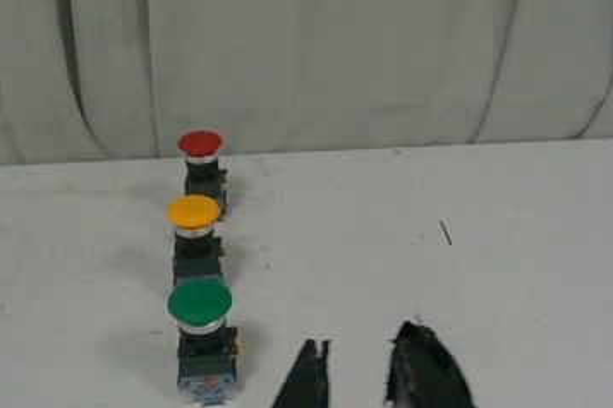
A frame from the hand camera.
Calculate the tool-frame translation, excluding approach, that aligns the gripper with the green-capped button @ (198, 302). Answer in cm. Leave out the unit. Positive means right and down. -5.4, 18.6
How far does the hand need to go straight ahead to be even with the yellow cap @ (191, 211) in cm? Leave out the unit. 34.4
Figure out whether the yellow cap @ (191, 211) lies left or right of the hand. left
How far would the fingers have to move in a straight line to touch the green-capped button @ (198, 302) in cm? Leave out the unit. 31.0
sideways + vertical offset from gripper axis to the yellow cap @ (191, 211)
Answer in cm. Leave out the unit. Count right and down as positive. -6.9, 18.4
